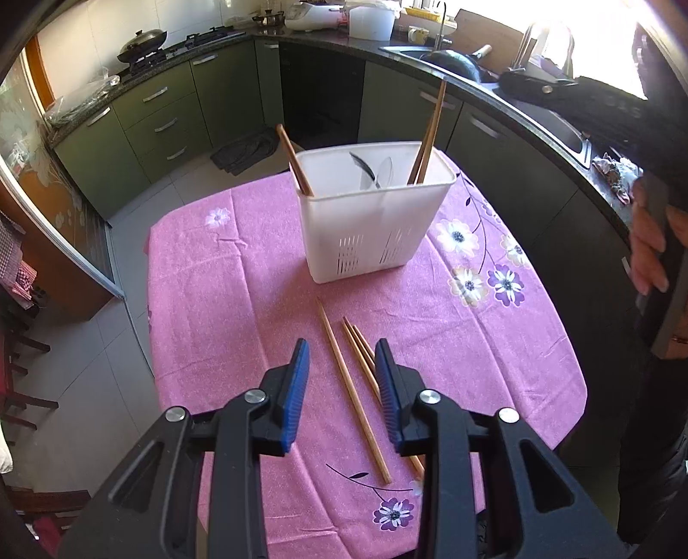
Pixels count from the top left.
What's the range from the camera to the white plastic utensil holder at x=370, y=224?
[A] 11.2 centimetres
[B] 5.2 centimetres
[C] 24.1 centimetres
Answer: C
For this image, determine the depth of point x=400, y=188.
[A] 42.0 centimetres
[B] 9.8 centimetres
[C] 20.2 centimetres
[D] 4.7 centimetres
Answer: C
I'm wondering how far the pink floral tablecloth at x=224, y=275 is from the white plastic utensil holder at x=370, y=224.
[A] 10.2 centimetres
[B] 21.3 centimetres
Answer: B
